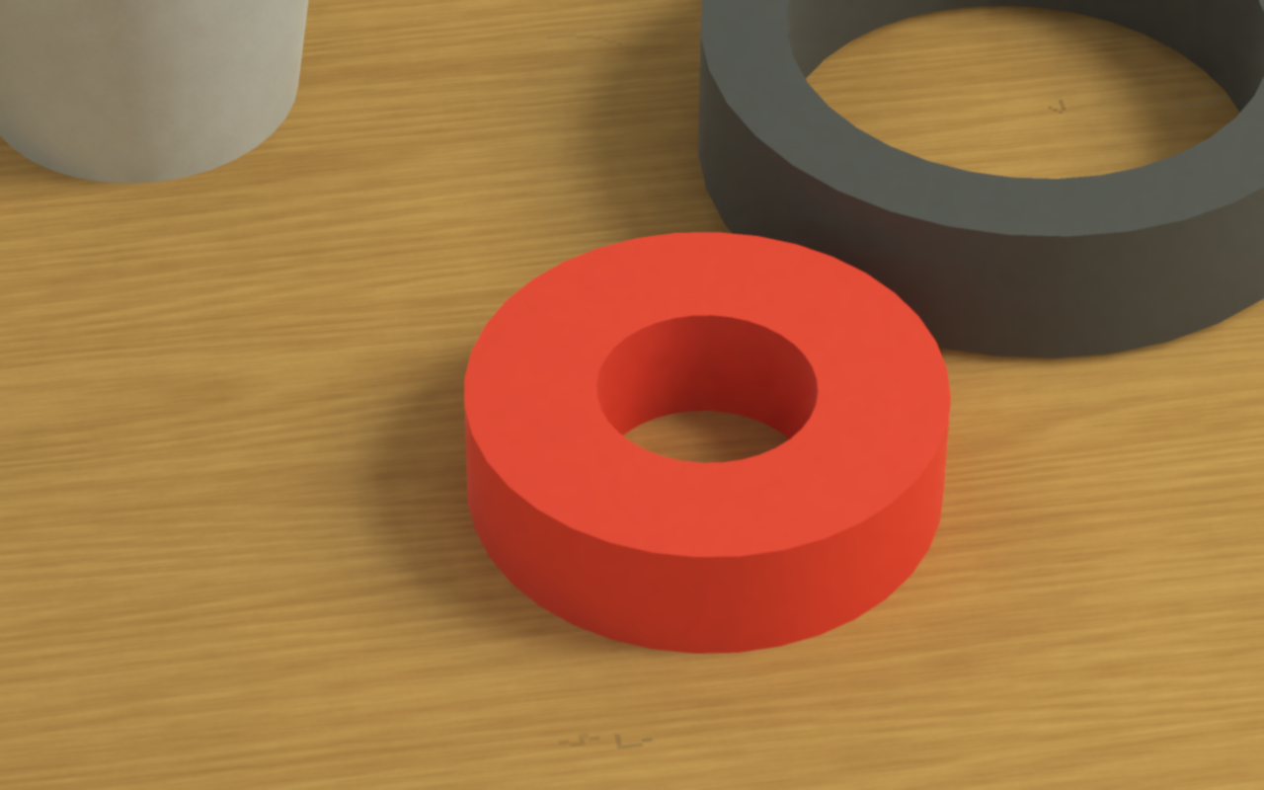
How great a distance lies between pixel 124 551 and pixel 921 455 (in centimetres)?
11.6

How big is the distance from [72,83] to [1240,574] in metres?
0.196

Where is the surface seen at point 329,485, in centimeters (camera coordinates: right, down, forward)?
(-4.5, 1.3, 61.0)

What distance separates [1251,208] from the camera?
62.4cm

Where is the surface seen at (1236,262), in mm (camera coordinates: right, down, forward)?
(92, -20, 629)

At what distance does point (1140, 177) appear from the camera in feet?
2.047

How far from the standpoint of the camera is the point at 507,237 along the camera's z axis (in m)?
0.652

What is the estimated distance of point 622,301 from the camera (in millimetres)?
611

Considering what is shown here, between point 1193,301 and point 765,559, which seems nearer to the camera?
point 765,559

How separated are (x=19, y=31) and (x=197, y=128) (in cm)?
3.3

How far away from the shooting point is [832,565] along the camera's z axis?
0.579 meters

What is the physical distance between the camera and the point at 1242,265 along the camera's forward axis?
2.070 ft

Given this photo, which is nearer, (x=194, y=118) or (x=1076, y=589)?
(x=1076, y=589)

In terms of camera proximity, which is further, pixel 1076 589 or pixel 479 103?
pixel 479 103

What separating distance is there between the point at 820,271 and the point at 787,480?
0.046 meters

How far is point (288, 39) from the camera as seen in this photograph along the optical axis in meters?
0.660

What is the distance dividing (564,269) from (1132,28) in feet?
0.416

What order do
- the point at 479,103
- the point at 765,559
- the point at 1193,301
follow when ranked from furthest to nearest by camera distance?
1. the point at 479,103
2. the point at 1193,301
3. the point at 765,559

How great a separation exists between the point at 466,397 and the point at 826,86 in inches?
4.50

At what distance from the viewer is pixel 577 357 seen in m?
0.602

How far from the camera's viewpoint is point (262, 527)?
0.603m

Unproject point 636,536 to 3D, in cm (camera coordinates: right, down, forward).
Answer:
(0.1, 2.0, 57.4)

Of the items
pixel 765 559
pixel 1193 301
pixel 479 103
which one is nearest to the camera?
pixel 765 559
